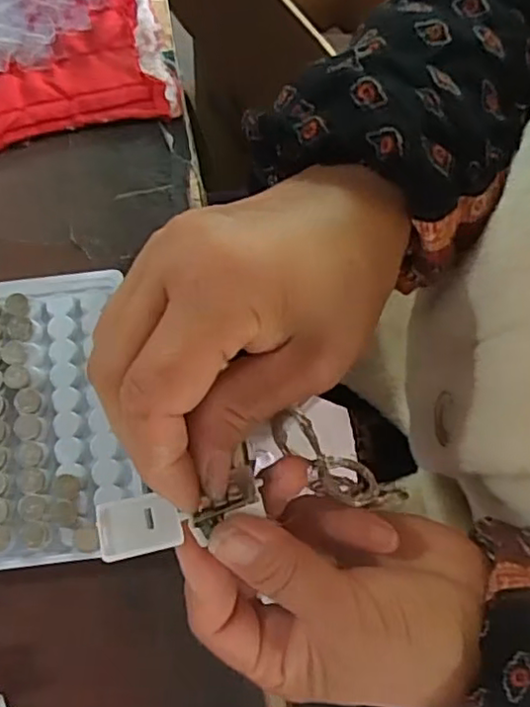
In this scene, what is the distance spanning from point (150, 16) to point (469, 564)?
1.092ft

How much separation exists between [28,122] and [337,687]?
310 mm

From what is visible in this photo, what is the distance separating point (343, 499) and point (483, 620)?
0.196 ft

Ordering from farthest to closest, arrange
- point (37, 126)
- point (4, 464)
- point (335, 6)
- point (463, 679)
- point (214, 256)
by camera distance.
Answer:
point (335, 6), point (37, 126), point (4, 464), point (463, 679), point (214, 256)

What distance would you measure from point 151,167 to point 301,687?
0.856 feet

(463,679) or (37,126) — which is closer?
(463,679)

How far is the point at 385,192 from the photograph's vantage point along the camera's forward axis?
0.719 feet

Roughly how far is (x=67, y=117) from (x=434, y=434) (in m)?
0.25

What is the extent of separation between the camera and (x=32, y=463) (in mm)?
262

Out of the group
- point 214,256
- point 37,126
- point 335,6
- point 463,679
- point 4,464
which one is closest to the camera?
point 214,256

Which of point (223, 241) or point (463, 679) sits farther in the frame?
point (463, 679)

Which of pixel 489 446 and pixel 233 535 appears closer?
pixel 233 535

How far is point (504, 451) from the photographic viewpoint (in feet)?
0.76

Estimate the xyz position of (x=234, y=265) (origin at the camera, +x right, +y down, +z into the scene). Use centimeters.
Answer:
(-0.9, -2.4, 17.6)

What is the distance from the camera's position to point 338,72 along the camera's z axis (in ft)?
0.75

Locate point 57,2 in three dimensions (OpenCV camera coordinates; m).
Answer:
(-0.120, -0.202, 0.364)

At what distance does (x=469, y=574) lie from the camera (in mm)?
232

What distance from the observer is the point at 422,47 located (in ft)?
0.77

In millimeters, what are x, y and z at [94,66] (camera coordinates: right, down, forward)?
(-96, -160, 353)

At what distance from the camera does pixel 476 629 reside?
0.22 metres

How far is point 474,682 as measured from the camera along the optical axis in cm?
21.1

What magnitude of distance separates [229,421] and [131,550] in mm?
52

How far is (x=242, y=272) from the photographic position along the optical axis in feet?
0.58
